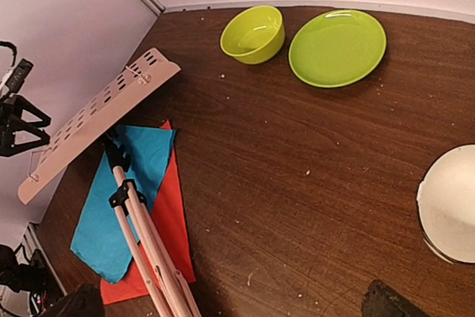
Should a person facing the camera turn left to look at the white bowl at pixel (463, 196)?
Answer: Yes.
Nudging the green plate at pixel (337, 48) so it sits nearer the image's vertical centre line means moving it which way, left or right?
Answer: Left.
